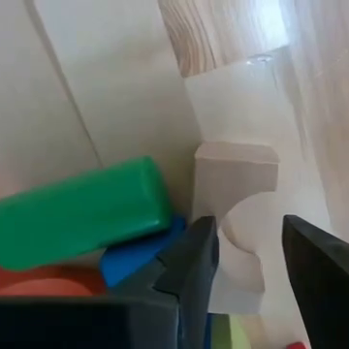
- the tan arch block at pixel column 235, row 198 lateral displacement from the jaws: left by 5 mm
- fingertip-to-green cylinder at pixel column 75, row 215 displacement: left by 62 mm, up by 4 mm and forward by 3 mm
